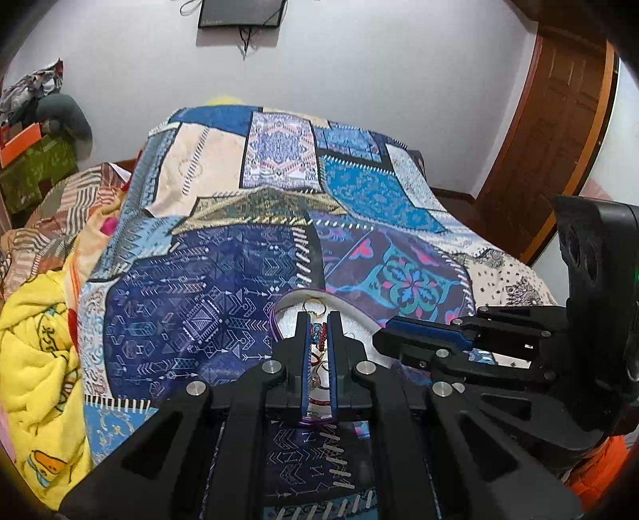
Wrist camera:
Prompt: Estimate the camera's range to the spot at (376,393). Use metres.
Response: ~0.067m

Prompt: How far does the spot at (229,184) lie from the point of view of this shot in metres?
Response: ~0.436m

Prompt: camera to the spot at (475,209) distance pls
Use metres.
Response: ~1.932m

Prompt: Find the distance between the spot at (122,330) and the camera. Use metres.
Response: ~0.151m

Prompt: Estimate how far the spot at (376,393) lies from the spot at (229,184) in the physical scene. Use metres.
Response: ~0.456m

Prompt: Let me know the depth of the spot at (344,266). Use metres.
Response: ~0.242m

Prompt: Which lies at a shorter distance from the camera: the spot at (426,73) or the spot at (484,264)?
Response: the spot at (484,264)

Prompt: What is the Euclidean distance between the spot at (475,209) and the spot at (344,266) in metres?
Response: ~2.251m

